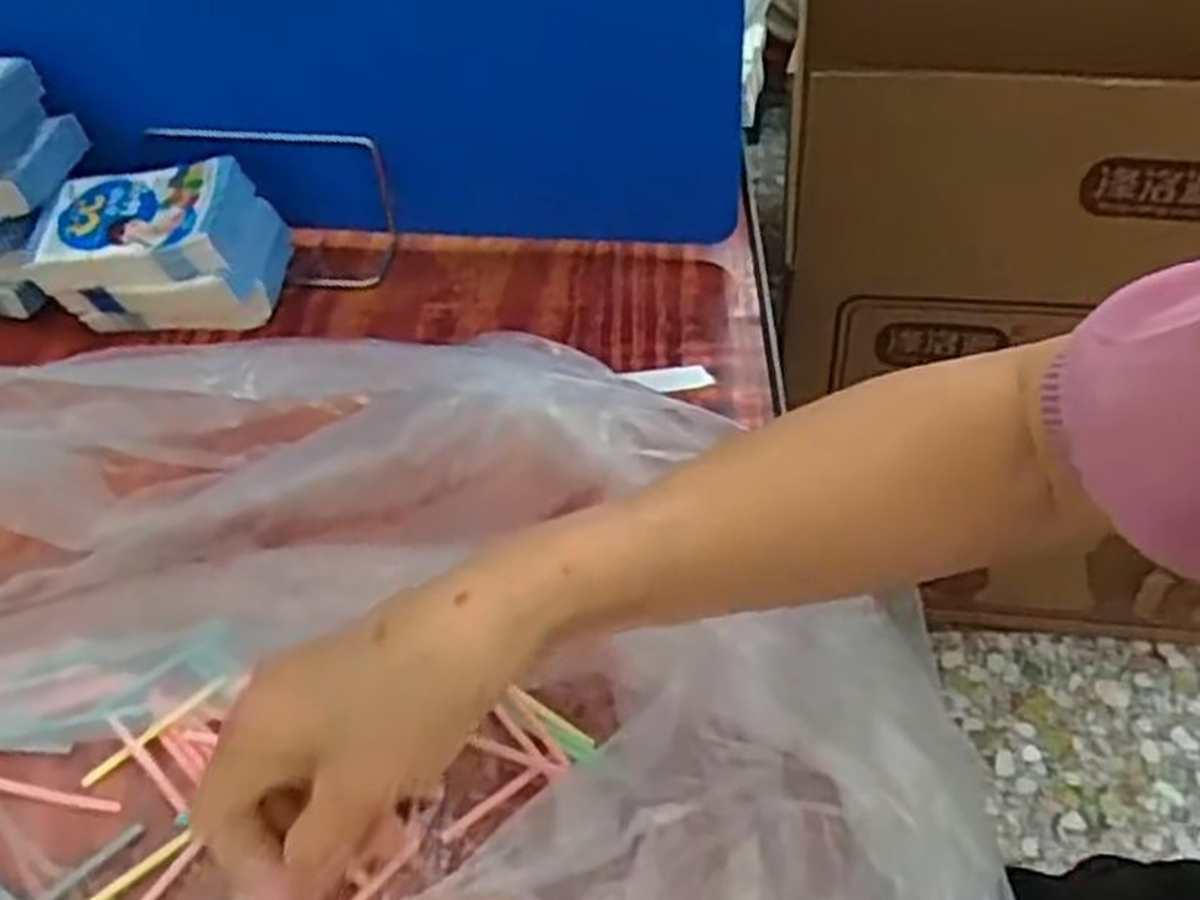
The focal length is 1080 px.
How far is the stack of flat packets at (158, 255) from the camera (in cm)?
62.0
